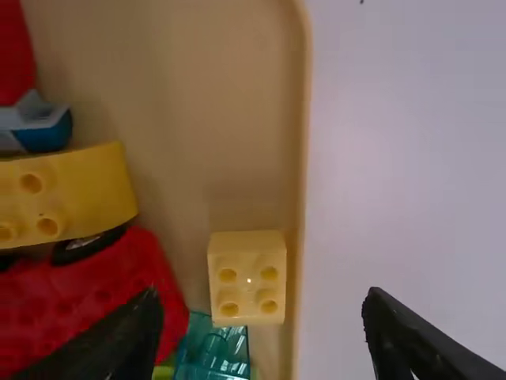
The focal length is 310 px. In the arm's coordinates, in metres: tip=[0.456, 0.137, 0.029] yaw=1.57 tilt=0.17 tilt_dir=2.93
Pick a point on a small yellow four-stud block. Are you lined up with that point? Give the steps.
Small yellow four-stud block: at (247, 278)
Spot straight below the gripper: (258, 255)
Error right in the image ≈ -0.005 m
Error up in the image ≈ -0.010 m
Image right, in the arm's axes = (cos(yaw), sin(yaw)) = (cos(1.57), sin(1.57)) = (0.001, 1.000)
Image up, in the arm's axes = (-sin(yaw), cos(yaw)) = (-1.000, 0.001)
Move = error right * image right + error up * image up = -0.005 * (0.001, 1.000) + (-0.010) * (-1.000, 0.001) = (0.010, -0.005) m
New position = tip + move = (0.456, 0.137) + (0.010, -0.005) = (0.466, 0.132) m
Distance to move = sqrt(0.010^2 + (-0.005)^2) = 0.011 m
Lined up (within 0.02 m)? 0.011 < 0.02, so yes
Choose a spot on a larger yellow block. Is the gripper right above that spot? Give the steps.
Larger yellow block: at (62, 195)
Spot straight below the gripper: (258, 255)
Error right in the image ≈ -0.069 m
Error up in the image ≈ 0.029 m
Image right, in the arm's axes = (cos(yaw), sin(yaw)) = (cos(1.57), sin(1.57)) = (0.001, 1.000)
Image up, in the arm's axes = (-sin(yaw), cos(yaw)) = (-1.000, 0.001)
Move = error right * image right + error up * image up = -0.069 * (0.001, 1.000) + 0.029 * (-1.000, 0.001) = (-0.029, -0.069) m
New position = tip + move = (0.456, 0.137) + (-0.029, -0.069) = (0.427, 0.068) m
Distance to move = sqrt((-0.029)^2 + (-0.069)^2) = 0.075 m
Lined up (within 0.02 m)? 0.075 >= 0.02, so no
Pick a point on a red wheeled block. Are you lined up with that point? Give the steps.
Red wheeled block: at (88, 301)
Spot straight below the gripper: (258, 255)
Error right in the image ≈ -0.064 m
Error up in the image ≈ -0.011 m
Image right, in the arm's axes = (cos(yaw), sin(yaw)) = (cos(1.57), sin(1.57)) = (0.001, 1.000)
Image up, in the arm's axes = (-sin(yaw), cos(yaw)) = (-1.000, 0.001)
Move = error right * image right + error up * image up = -0.064 * (0.001, 1.000) + (-0.011) * (-1.000, 0.001) = (0.011, -0.064) m
New position = tip + move = (0.456, 0.137) + (0.011, -0.064) = (0.467, 0.073) m
Distance to move = sqrt(0.011^2 + (-0.064)^2) = 0.065 m
Lined up (within 0.02 m)? 0.065 >= 0.02, so no
